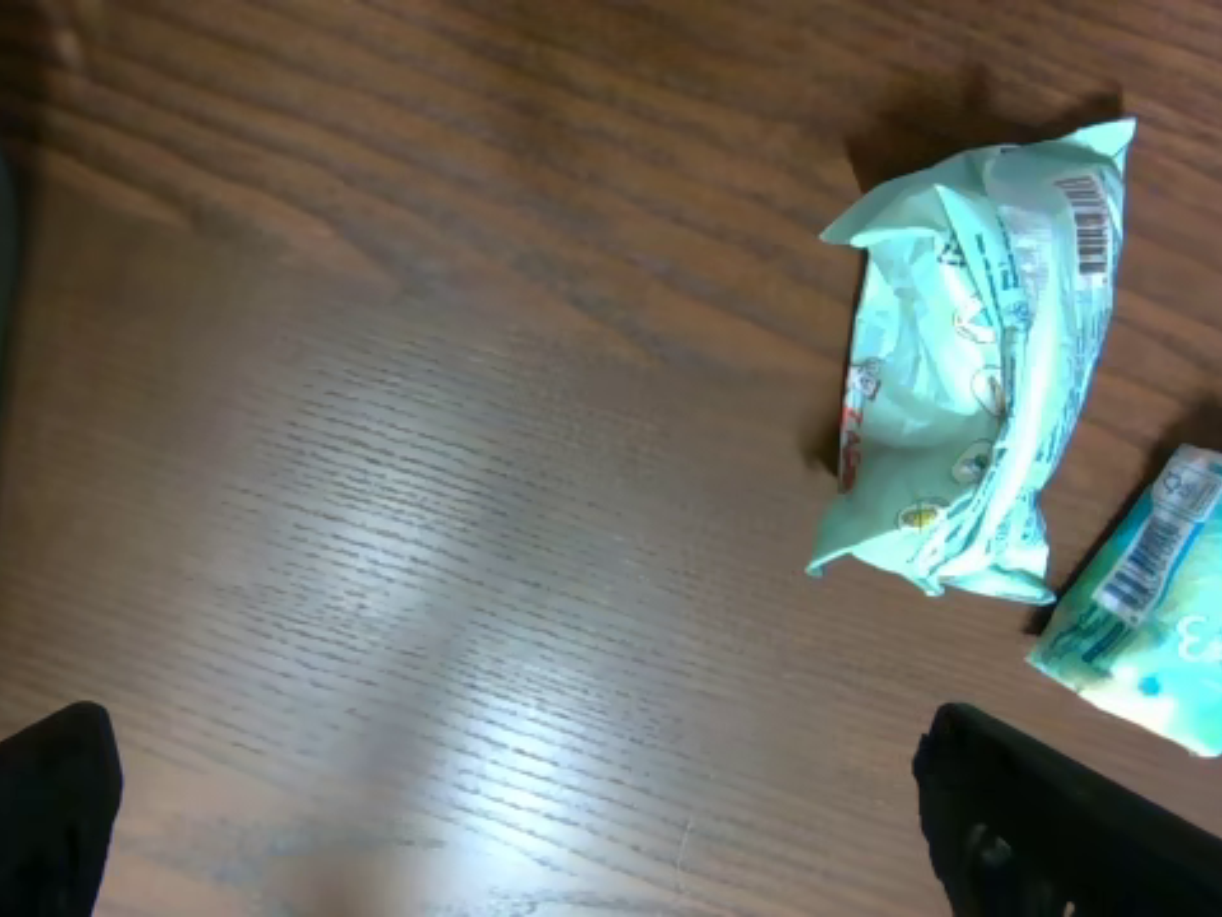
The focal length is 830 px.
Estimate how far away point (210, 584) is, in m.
0.27
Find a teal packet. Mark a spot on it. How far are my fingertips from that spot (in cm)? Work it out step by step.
Where the fingertips would meet: at (504, 753), depth ≈ 9.5 cm
Teal packet: at (976, 357), depth ≈ 19.2 cm
Ahead = object depth - fingertip depth = 19.2 - 9.5 = 9.7 cm
Right of the fingertips ≈ 10.9 cm
Down from the fingertips ≈ -5.8 cm
Straight-line distance = √(ahead² + right² + down²) = √(9.7² + 10.9² + (-5.8)²) = 15.7 cm
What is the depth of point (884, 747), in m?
0.27
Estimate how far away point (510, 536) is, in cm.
25.4
